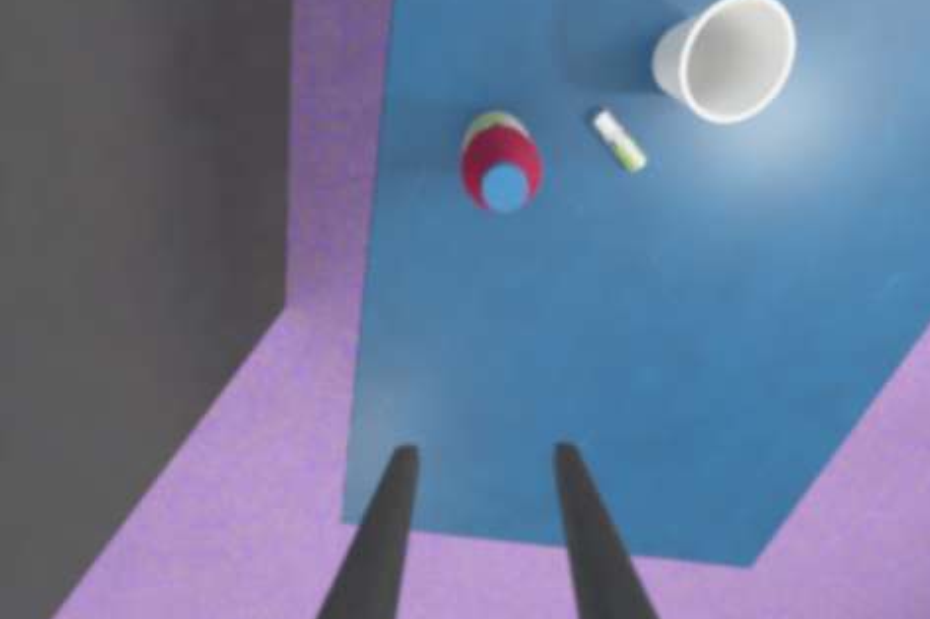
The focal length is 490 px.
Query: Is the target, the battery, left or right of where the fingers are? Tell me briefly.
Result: Right, as far as I can tell.
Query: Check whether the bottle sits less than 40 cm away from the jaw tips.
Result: Yes
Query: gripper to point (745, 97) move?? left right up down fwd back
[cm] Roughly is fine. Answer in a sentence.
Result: You'd move 21 cm to the right, 6 cm up and 35 cm forward.
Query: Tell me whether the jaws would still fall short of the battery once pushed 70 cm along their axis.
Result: No
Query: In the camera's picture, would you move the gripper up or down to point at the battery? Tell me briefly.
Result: Up in the wrist-cam view.
